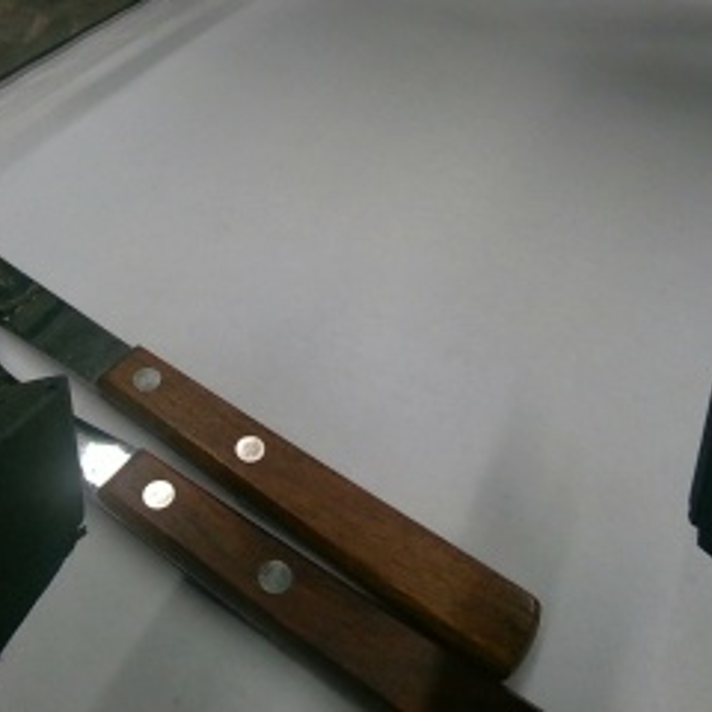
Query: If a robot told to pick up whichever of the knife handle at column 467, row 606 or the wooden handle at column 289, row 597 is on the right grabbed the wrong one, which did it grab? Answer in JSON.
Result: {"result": "the wooden handle"}
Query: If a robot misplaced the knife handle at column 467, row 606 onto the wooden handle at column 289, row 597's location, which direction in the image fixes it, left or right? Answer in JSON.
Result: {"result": "right"}
